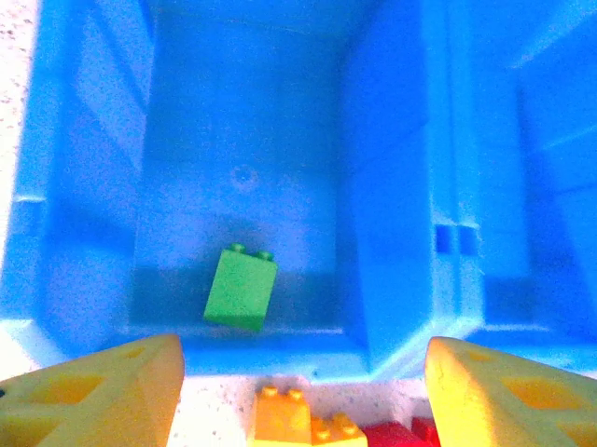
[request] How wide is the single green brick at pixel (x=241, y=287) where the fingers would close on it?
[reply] 3cm
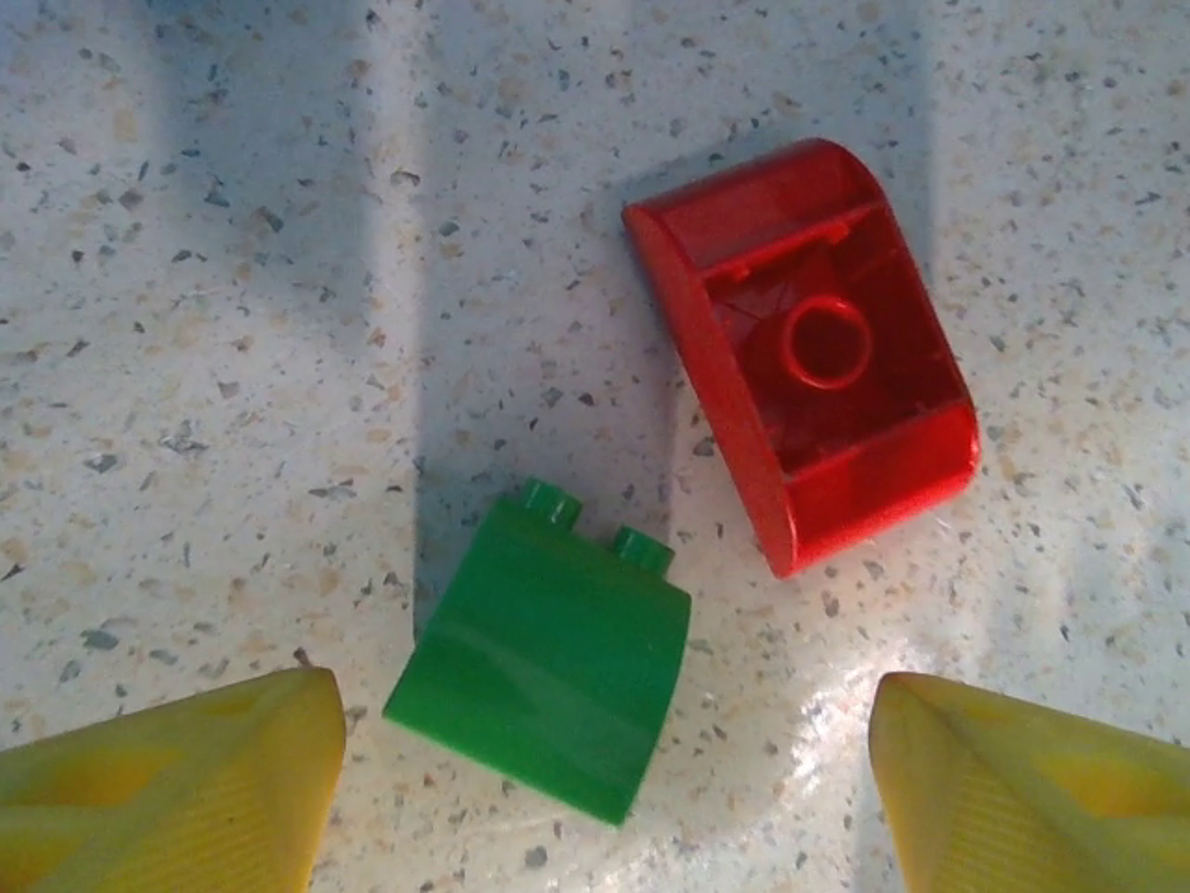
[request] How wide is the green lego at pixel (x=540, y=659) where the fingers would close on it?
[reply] 3cm
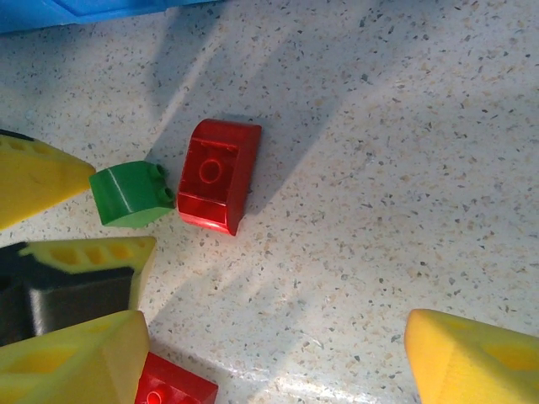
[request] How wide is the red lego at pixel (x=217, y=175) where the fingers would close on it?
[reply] 4cm
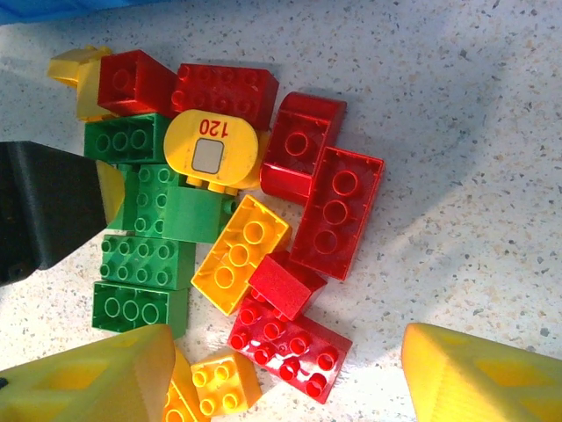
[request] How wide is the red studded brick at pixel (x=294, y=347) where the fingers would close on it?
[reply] 4cm
